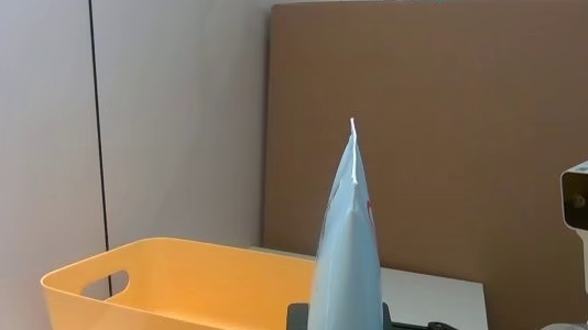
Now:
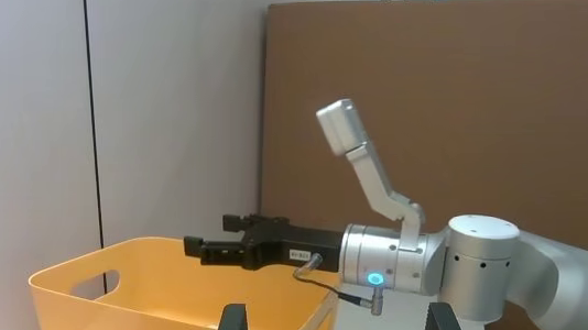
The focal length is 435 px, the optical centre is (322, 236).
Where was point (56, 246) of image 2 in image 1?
[62, 247]
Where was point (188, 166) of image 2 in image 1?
[193, 167]
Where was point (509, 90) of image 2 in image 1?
[513, 90]
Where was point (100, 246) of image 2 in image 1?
[106, 247]
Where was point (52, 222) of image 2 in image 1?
[58, 223]
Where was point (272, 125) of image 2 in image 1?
[276, 126]
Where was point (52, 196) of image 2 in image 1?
[58, 197]
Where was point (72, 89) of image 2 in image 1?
[77, 91]
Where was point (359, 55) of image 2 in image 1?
[363, 55]
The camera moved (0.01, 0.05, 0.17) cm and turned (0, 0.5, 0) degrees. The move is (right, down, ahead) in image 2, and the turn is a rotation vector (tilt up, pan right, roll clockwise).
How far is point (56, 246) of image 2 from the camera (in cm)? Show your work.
In image 1: (62, 247)
Lens distortion: small
Corrected for the turn = (62, 247) rotated by (0, -0.5, 0) degrees = (57, 247)
Shift in x = 57 − 56 = 1 px, too small to triangulate
Depth by eye ≈ 49.6 cm
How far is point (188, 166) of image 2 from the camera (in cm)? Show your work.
In image 1: (193, 167)
Lens distortion: small
Corrected for the turn = (193, 167) rotated by (0, -0.5, 0) degrees = (189, 167)
Shift in x = 189 − 188 = 1 px, too small to triangulate
Depth by eye ≈ 71.9 cm
